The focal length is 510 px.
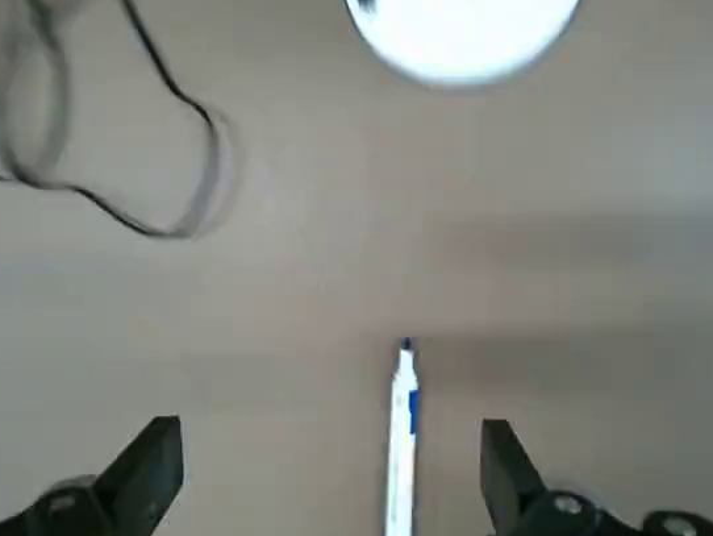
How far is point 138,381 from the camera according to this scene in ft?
1.17

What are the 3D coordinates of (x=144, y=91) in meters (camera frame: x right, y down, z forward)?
(-0.142, -0.118, 0.340)

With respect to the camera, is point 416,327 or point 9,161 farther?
point 9,161

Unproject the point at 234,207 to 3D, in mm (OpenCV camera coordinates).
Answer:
(-80, -40, 338)

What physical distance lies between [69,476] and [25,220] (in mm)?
185

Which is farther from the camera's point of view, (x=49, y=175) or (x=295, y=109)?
(x=49, y=175)

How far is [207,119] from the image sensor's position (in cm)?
33.6

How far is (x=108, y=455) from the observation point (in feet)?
1.19

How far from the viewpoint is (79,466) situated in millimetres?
366

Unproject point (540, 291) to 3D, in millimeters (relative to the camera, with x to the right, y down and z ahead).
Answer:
(114, 15, 316)

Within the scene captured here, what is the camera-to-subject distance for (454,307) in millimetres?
324

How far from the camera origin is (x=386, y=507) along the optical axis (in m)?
0.34

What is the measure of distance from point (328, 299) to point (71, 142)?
208mm

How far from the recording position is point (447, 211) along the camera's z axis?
12.59 inches

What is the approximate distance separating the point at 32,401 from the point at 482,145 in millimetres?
359

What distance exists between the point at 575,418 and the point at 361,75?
254 millimetres

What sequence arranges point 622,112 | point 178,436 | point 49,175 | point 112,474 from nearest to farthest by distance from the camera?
point 112,474 < point 178,436 < point 622,112 < point 49,175

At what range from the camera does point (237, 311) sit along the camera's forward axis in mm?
343

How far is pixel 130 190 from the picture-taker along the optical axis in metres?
0.35

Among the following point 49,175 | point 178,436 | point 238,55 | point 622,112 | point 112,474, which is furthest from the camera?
point 49,175

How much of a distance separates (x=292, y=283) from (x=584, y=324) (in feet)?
0.61

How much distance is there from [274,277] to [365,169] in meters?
0.09

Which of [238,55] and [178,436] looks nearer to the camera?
[178,436]
